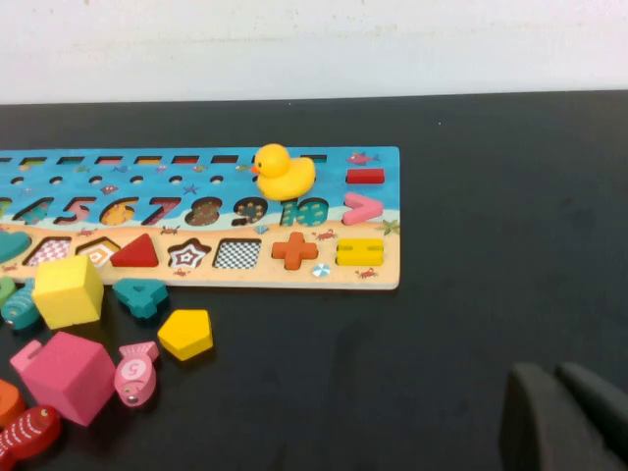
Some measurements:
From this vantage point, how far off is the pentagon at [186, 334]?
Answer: 0.346 m
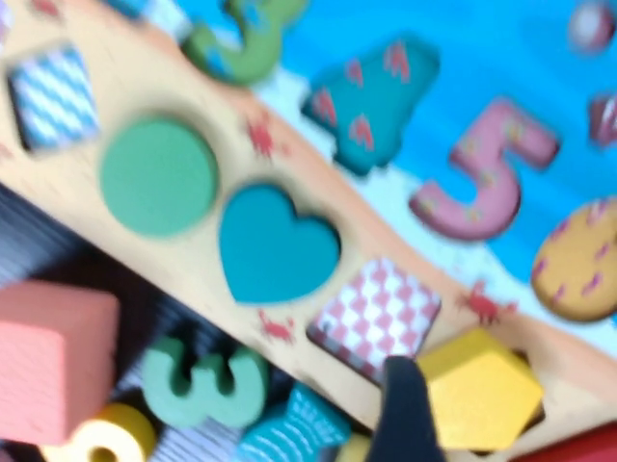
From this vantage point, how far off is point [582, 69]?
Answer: 0.144 m
